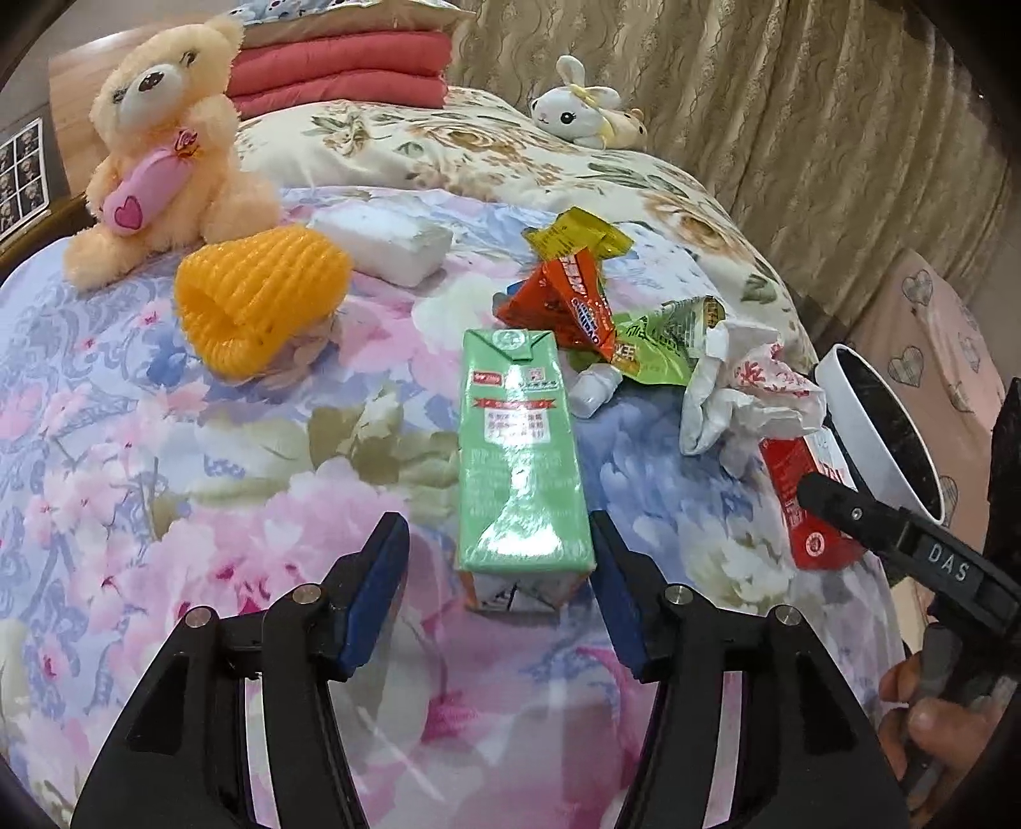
Query: Can you work out the 3D position of the small white bottle relative to the camera? Please use x right, y down, z forward and give the numbers in inches.
Result: (1.8, -0.5, 6.9)
Query: Taking the camera as the origin, where is the rabbit plush? Express it as x, y, z in inches along x right, y down, z forward.
Result: (6.6, -23.4, 22.8)
Query: in camera coordinates (x right, y down, z forward), what is the position of the white tissue pack? use inches.
Result: (-2.4, -4.0, 8.0)
